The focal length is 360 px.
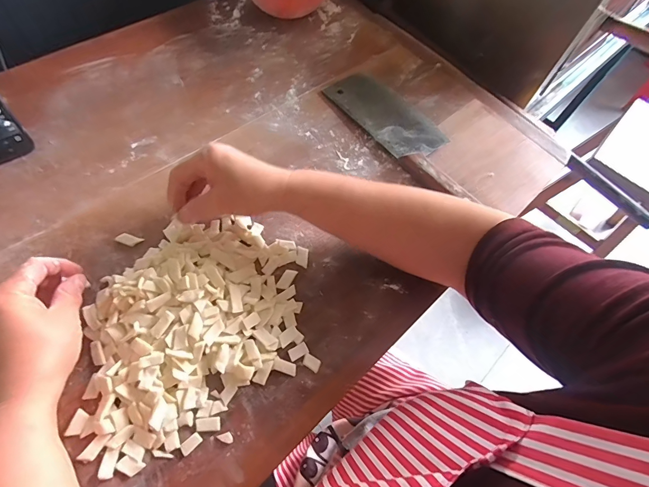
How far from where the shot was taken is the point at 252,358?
326 mm

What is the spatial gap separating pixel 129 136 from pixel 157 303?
0.802 ft

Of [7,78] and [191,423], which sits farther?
[7,78]

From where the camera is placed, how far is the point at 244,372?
0.319 metres

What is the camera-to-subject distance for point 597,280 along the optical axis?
22.9 cm

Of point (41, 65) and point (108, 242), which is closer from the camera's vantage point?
point (108, 242)

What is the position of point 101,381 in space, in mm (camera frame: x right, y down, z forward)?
(-188, 117, 304)

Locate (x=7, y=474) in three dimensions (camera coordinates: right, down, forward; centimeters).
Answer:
(-20.3, 14.8, 23.1)

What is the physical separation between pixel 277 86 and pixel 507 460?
510 mm

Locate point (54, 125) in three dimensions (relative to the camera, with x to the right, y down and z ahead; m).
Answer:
(-0.341, -0.149, 0.453)

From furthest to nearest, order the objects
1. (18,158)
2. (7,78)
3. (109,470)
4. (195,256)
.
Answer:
1. (7,78)
2. (18,158)
3. (195,256)
4. (109,470)

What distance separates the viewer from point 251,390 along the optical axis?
0.325 m

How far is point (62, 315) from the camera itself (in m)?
0.295

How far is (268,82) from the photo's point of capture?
1.738 ft

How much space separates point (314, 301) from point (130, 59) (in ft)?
1.502

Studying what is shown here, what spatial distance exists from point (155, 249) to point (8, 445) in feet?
0.619

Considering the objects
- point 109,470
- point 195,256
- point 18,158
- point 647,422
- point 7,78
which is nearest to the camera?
point 647,422

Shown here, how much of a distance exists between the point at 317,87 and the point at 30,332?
450mm

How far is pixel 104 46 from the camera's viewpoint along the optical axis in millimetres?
538

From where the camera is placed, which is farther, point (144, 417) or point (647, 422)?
point (144, 417)

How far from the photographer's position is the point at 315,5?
578 millimetres

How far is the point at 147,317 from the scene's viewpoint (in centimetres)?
32.5
